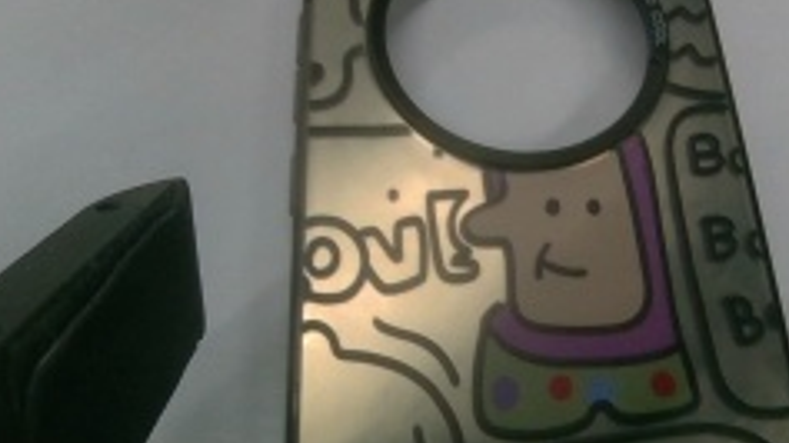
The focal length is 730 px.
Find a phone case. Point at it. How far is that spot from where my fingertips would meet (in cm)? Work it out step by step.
Where the fingertips would meet: pixel (508, 211), depth ≈ 11.4 cm
Phone case: pixel (547, 414), depth ≈ 10.8 cm
Ahead = object depth − fingertip depth = 10.8 − 11.4 = -0.6 cm
Right of the fingertips ≈ 0.5 cm
Down from the fingertips ≈ 3.0 cm
Total distance = √(ahead² + right² + down²) = √((-0.6)² + 0.5² + 3.0²) = 3.1 cm
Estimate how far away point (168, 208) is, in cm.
8.6
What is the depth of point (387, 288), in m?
0.115
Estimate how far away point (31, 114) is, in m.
0.137
